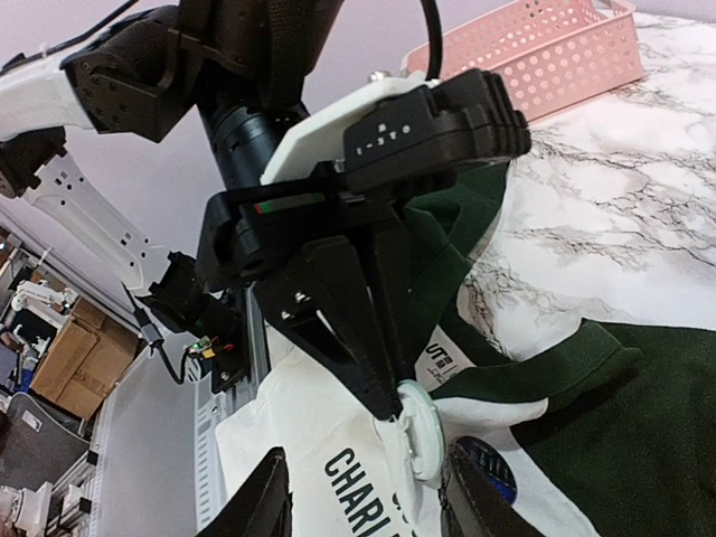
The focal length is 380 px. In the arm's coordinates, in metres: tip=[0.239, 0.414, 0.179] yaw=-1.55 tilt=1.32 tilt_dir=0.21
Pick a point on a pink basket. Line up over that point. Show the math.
Pink basket: pixel (561, 53)
Spot straight below the gripper: (518, 512)
Error right in the picture ≈ 0.197 m
Error up in the picture ≈ 0.335 m
Picture right, in the arm's axes = (cos(yaw), sin(yaw)) = (cos(-1.55), sin(-1.55)) = (0.021, -1.000)
Picture up, in the arm's axes = (-sin(yaw), cos(yaw)) = (1.000, 0.021)
Move = error right * picture right + error up * picture up = 0.197 * (0.021, -1.000) + 0.335 * (1.000, 0.021) = (0.339, -0.190) m
Goal = tip + move = (0.239, 0.414) + (0.339, -0.190) = (0.578, 0.224) m
Distance to move = sqrt(0.339^2 + (-0.190)^2) = 0.389 m
Lined up before moving (within 0.02 m)? 0.389 >= 0.02, so no
